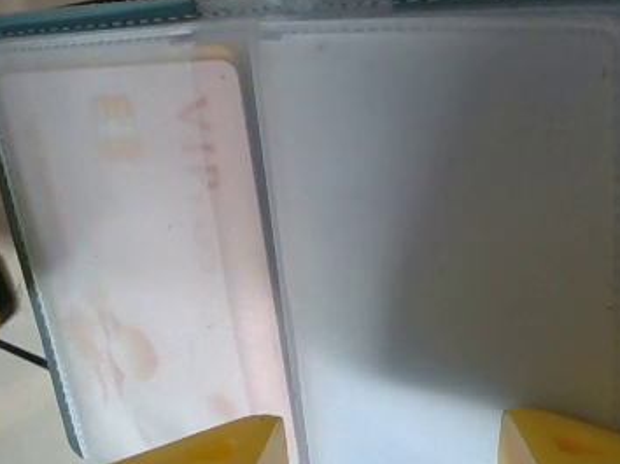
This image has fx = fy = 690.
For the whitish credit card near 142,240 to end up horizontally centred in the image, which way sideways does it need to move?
right
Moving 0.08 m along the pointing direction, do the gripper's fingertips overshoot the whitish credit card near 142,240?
yes
